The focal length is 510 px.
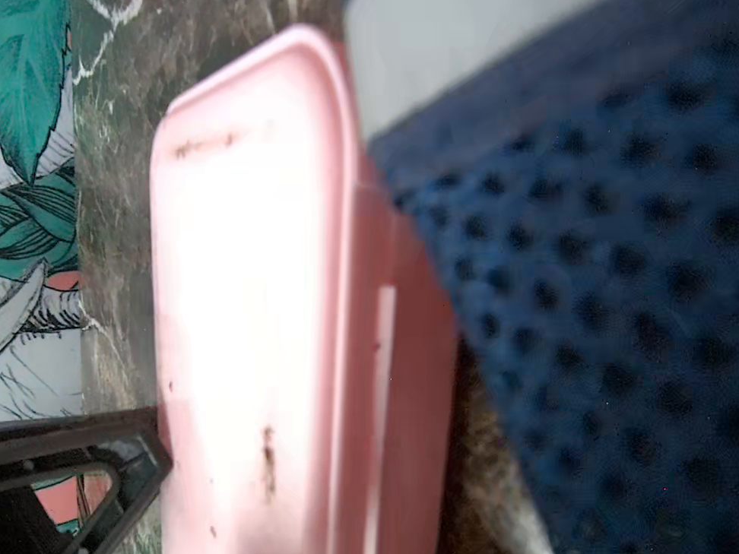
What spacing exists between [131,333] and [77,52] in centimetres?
18.8

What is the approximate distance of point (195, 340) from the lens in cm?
12.4

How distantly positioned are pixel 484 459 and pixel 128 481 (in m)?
0.106

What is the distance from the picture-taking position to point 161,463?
136mm

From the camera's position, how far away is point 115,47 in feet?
0.822

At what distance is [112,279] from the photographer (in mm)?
299

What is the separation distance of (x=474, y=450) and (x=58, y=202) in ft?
1.480

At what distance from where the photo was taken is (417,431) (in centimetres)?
8.1

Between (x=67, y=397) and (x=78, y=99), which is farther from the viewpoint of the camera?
(x=67, y=397)

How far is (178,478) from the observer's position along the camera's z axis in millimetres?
137

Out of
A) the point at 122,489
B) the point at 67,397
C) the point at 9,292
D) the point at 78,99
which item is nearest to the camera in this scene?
the point at 122,489

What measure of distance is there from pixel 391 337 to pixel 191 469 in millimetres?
82

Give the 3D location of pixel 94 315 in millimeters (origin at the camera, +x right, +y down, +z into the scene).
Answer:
(-204, 27, 352)

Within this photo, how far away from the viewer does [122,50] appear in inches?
9.50

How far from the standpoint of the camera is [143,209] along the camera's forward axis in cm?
23.7

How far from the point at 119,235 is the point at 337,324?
24.3 centimetres

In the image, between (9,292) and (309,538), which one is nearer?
(309,538)

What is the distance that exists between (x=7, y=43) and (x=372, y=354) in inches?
17.21

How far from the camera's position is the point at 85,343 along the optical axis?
1.278 ft

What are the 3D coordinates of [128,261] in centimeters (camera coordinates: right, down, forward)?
(-13.1, -0.7, 26.3)

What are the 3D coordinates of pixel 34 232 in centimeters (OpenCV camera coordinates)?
(-29.1, -3.6, 41.4)

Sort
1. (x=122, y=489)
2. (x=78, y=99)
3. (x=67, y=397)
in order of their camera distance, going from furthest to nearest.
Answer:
1. (x=67, y=397)
2. (x=78, y=99)
3. (x=122, y=489)

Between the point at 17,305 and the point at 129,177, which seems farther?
the point at 17,305
